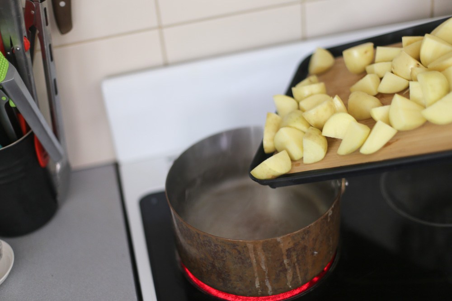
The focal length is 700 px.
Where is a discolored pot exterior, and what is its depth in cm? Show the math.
Location: (256, 251)
Edge pixels: (171, 168), (321, 271)
Size in pixels = √((321 - 171)² + (271 - 168)²) = 182 px
Actual size ≈ 20.4 cm
Distance = focal length × actual size / size in pixels = 700 × 20.4 / 182 = 78.5 cm
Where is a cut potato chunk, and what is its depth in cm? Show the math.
Location: (270, 131)
Edge pixels: (267, 153), (273, 113)
Size in pixels = √((273 - 267)² + (153 - 113)²) = 40 px
Actual size ≈ 4.7 cm
Distance = focal length × actual size / size in pixels = 700 × 4.7 / 40 = 82.2 cm
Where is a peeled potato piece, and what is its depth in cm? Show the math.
Location: (273, 166)
Edge pixels: (252, 176), (289, 159)
Size in pixels = √((289 - 252)² + (176 - 159)²) = 41 px
Actual size ≈ 4.4 cm
Distance = focal length × actual size / size in pixels = 700 × 4.4 / 41 = 75.1 cm
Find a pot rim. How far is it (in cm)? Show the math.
Location: (326, 212)
Edge pixels: (188, 227), (338, 202)
Size in pixels = √((338 - 188)² + (227 - 202)²) = 152 px
Actual size ≈ 17.0 cm
Distance = focal length × actual size / size in pixels = 700 × 17.0 / 152 = 78.3 cm
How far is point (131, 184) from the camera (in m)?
1.002
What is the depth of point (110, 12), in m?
0.936
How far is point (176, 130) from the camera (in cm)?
103.3
